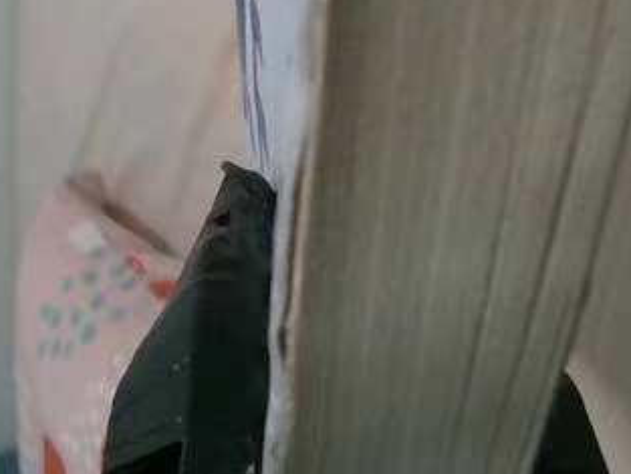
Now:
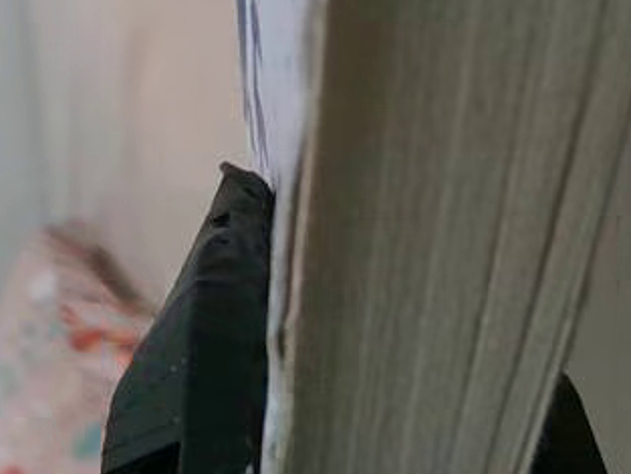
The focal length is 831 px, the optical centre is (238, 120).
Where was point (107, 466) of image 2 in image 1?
on the gripper
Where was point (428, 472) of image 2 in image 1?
moved
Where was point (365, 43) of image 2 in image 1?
moved
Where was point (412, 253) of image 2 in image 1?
moved
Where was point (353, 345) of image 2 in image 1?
moved
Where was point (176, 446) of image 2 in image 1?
on the gripper
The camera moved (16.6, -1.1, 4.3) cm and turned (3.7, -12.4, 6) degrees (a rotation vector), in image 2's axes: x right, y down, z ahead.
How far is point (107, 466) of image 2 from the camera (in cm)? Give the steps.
Same point in image 1: it moves with the camera, so can't triangulate
Depth ≈ 7.3 cm
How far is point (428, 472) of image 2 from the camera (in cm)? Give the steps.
Same point in image 1: it moved, so can't triangulate
Depth ≈ 6.3 cm
